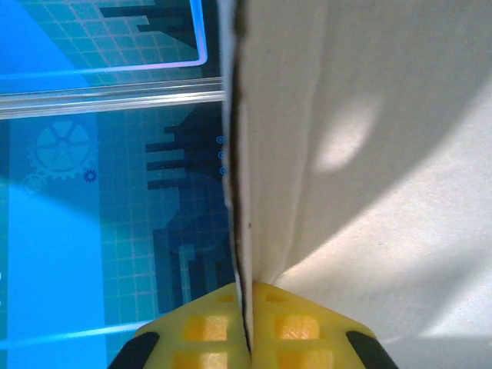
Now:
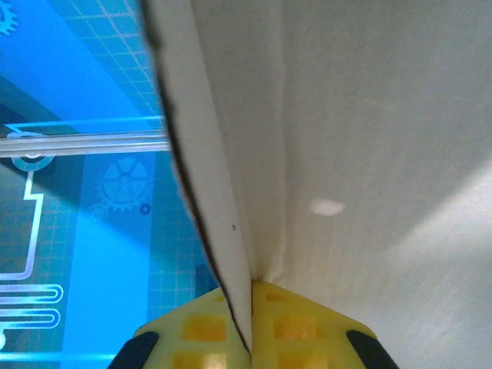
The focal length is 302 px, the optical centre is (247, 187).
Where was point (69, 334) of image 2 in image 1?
[13, 320]
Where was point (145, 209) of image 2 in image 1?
[90, 176]
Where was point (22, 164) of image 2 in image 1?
out of view
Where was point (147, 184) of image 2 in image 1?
[89, 149]
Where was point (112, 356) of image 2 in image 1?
[68, 335]
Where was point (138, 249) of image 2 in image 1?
[87, 219]
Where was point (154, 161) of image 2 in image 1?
[95, 123]
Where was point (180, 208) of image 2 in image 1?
[130, 172]
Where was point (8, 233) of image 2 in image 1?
out of view
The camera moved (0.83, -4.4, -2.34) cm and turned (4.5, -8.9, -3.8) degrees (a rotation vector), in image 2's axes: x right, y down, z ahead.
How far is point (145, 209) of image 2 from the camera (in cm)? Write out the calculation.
In image 1: (90, 176)
Lens distortion: small
With the camera's turn undone = (90, 176) rotated by (-4.5, 8.9, 3.8) degrees = (146, 191)
Parallax in y = 191 − 209 = -18 px
Pixels from centre = 191 − 187 = 4 px
Depth = (focal length × move down − pixels from centre × move ahead) ÷ parallax = (302 × (-4.4) − 4 × (-2.34)) ÷ (-18) = (-1328.8 − (-9.36)) ÷ (-18) = -1319.44 ÷ (-18) = 73.3 cm
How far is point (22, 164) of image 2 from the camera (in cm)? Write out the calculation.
In image 1: out of view, so can't triangulate
Estimated depth ≈ 78.4 cm
